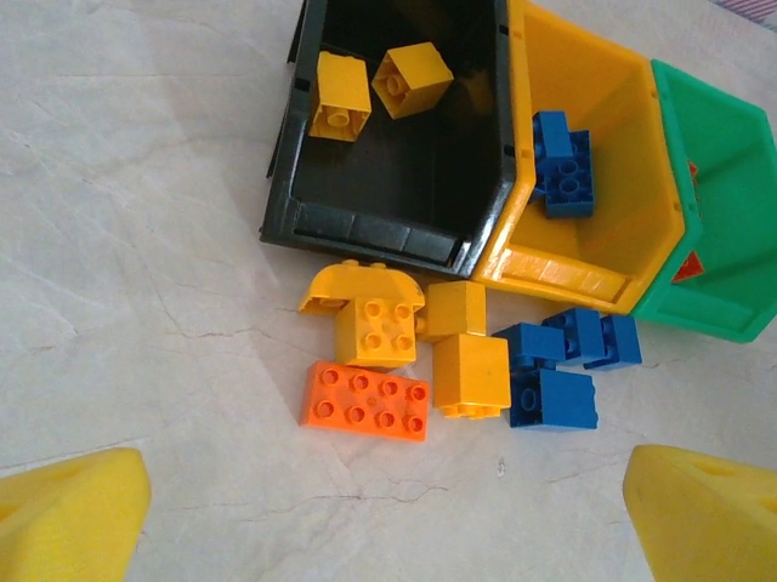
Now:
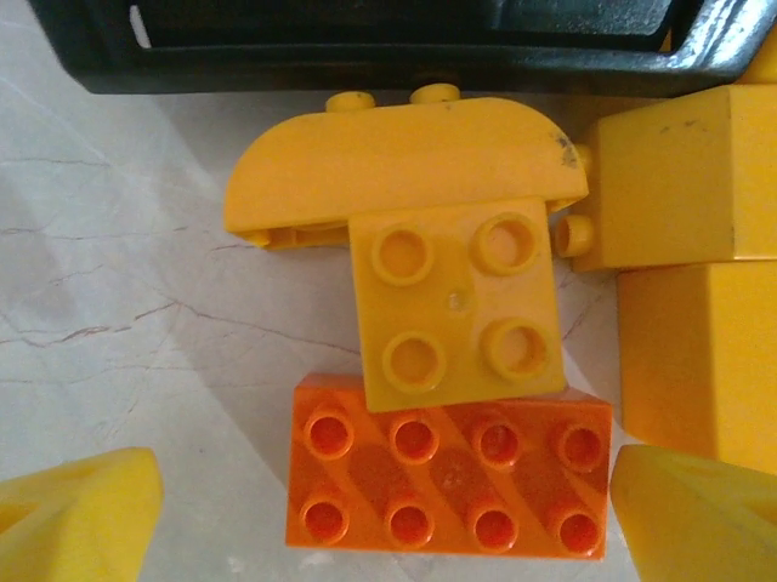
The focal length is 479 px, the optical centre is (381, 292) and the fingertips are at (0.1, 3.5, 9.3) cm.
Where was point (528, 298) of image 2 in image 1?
[407, 329]
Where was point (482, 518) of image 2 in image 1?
[383, 415]
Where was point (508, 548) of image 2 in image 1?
[391, 427]
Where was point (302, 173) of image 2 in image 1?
[338, 282]
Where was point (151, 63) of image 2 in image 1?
[289, 237]
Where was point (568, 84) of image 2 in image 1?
[420, 271]
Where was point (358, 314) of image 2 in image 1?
[357, 326]
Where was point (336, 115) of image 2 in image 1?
[349, 266]
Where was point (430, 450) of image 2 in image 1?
[367, 387]
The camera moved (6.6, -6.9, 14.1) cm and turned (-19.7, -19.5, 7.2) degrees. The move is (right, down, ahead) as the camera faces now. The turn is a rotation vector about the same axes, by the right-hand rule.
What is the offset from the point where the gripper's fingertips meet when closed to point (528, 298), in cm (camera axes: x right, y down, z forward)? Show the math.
Match in image 1: (407, 329)
Lens distortion: small
With the camera's turn undone = (407, 329) rotated by (19.7, 19.5, -7.2) degrees = (580, 140)
Shift in y = 140 - 298 = -158 px
Pixels from centre = 140 - 292 = -152 px
Depth = (focal length * move down - pixels from centre * move ahead) / shift = (479 * (-6.9) - (-152) * 14.1) / (-158) = (-3305.1 - (-2143.2)) / (-158) = -1161.9 / (-158) = 7.4 cm
Right of the camera = (x - centre x) * depth / focal length = (528 - 381) * 7.4 / 479 = 2.3 cm
Down from the camera = (y - centre y) * depth / focal length = (298 - 292) * 7.4 / 479 = 0.1 cm
Offset = (right, down, depth) - fingertips = (2.3, 0.1, 7.4) - (0.1, 3.5, 9.3) = (2.2, -3.4, -1.9) cm
Between the fingers? no
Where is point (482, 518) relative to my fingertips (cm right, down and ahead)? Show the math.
Match in image 1: (383, 415)
Lens distortion: small
With the camera's turn undone = (383, 415) rotated by (19.7, 19.5, -7.2) degrees = (557, 237)
Shift in y = 237 - 518 = -281 px
Pixels from centre = 237 - 292 = -55 px
Depth = (focal length * move down - pixels from centre * move ahead) / shift = (479 * (-6.9) - (-55) * 14.1) / (-281) = (-3305.1 - (-775.5)) / (-281) = -2529.6 / (-281) = 9.0 cm
Right of the camera = (x - centre x) * depth / focal length = (482 - 381) * 9.0 / 479 = 1.9 cm
Down from the camera = (y - centre y) * depth / focal length = (518 - 292) * 9.0 / 479 = 4.2 cm
Offset = (right, down, depth) - fingertips = (1.9, 4.2, 9.0) - (0.1, 3.5, 9.3) = (1.8, 0.7, -0.3) cm
Between the fingers? yes
